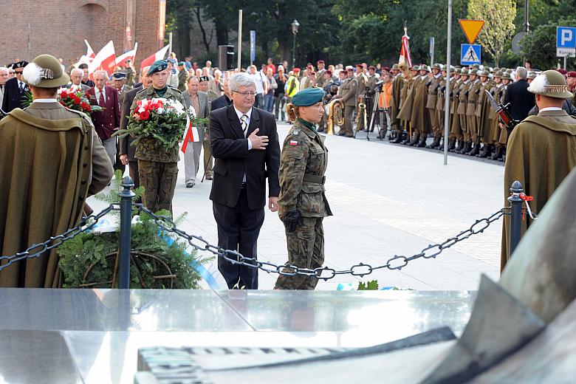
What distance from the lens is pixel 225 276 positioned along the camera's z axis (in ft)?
26.5

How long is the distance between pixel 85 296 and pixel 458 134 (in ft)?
62.0

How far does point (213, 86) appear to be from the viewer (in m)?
27.4

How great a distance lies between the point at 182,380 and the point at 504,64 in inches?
1697

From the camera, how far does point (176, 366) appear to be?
131 inches

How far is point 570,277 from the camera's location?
2752 millimetres

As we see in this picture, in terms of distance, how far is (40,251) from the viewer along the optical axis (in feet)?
20.8

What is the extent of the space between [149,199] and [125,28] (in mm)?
38443

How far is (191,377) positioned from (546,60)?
77.6ft

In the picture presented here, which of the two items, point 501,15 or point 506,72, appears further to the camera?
point 501,15

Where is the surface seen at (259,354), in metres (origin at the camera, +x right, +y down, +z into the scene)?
(-0.10, 0.57, 3.58)

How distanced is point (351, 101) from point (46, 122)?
23.2 metres

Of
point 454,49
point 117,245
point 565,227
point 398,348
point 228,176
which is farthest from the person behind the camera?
point 454,49

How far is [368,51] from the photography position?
58156mm

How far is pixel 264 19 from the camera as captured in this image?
218ft

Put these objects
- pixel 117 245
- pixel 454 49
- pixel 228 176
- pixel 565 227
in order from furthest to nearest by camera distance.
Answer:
pixel 454 49 → pixel 228 176 → pixel 117 245 → pixel 565 227

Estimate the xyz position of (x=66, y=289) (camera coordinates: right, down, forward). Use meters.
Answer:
(-1.40, 0.61, 6.38)

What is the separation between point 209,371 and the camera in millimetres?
3277

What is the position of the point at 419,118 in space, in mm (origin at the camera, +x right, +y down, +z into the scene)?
(3362, -1874, 25734)

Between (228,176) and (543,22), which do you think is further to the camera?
(543,22)

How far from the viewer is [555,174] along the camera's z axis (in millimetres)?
7461

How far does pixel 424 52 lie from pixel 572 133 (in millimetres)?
47674

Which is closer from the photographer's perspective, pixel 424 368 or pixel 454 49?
pixel 424 368
